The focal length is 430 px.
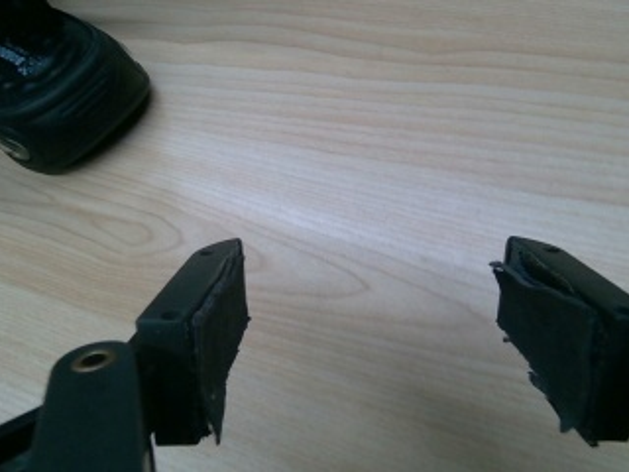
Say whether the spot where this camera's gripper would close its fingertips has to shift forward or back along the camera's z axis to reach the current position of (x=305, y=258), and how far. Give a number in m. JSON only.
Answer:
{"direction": "forward", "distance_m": 0.046}

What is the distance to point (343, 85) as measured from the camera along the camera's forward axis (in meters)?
0.197

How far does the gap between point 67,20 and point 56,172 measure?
0.232 ft

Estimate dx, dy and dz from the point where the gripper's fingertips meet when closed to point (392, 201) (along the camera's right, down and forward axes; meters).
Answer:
(0.015, -0.020, 0.051)

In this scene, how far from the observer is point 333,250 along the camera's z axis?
15.7 centimetres

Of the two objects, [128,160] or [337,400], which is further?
[128,160]

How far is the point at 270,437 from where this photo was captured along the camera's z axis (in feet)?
0.429

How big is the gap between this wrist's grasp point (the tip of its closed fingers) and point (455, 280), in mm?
47

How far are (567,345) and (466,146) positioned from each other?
0.368 ft

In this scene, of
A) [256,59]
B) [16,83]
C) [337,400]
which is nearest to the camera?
[337,400]

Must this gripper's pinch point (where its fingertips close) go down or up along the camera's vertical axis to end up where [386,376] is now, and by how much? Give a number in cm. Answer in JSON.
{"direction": "down", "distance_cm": 3.8}

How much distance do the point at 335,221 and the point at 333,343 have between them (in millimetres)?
46

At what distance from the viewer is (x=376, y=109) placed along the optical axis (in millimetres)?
186

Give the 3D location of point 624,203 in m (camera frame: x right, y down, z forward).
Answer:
(0.110, -0.012, 0.145)

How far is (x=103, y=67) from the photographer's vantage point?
187 mm

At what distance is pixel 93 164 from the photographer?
20.0 cm

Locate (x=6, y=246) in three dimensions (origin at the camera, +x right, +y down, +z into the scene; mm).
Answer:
(-129, 5, 185)

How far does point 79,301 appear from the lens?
16.6cm

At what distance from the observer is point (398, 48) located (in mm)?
202

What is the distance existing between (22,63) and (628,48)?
0.865ft

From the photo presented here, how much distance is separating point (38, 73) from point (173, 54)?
0.066 meters

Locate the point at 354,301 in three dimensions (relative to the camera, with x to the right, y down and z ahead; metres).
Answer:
(0.014, 0.023, 0.146)

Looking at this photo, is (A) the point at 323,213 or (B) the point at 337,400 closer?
(B) the point at 337,400

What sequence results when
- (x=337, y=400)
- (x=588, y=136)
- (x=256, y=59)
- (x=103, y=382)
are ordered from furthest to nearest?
(x=256, y=59) → (x=588, y=136) → (x=337, y=400) → (x=103, y=382)

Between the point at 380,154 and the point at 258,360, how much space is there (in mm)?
93

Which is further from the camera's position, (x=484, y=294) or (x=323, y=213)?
(x=323, y=213)

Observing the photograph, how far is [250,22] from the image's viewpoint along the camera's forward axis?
232 millimetres
